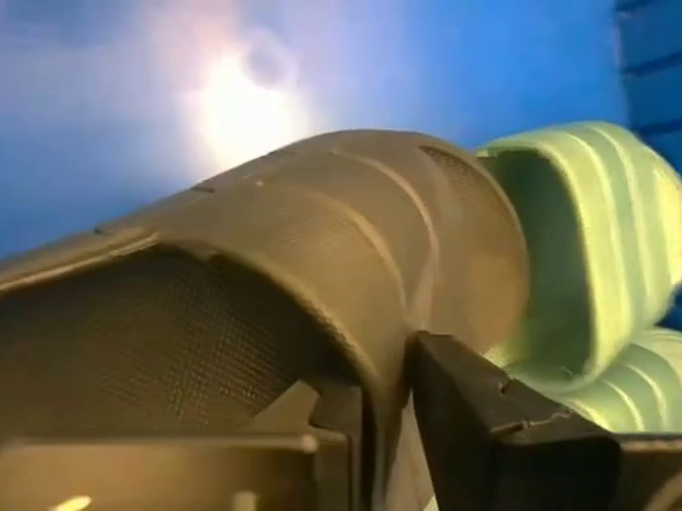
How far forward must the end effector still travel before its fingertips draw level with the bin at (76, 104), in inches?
Estimated 2.7 inches.

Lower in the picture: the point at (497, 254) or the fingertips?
The fingertips are lower in the picture.

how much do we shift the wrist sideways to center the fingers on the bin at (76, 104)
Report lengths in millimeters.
Looks like 103 millimeters to the left.

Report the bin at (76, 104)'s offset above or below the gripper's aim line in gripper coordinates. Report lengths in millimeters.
Move 50 millimeters up.

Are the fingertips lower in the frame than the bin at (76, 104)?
Yes.

